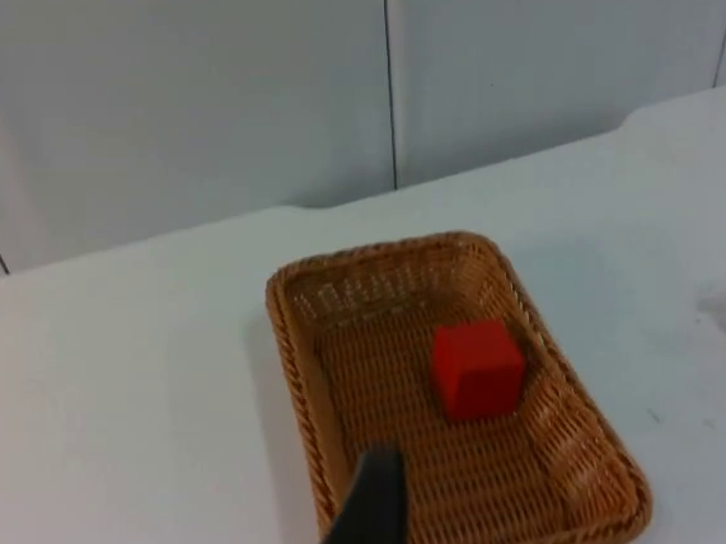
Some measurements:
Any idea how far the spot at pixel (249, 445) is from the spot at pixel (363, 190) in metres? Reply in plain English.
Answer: Approximately 0.348 metres.
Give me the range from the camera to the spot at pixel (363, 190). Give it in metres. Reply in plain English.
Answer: 0.826 metres, roughly.
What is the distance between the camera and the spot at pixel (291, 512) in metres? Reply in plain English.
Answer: Depth: 0.518 metres.
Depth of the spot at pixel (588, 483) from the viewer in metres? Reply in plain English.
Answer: I'd estimate 0.487 metres.
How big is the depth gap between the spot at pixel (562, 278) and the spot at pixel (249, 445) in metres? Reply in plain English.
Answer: Just about 0.124 metres.
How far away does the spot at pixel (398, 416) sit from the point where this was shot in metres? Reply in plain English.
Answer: 0.559 metres or so.
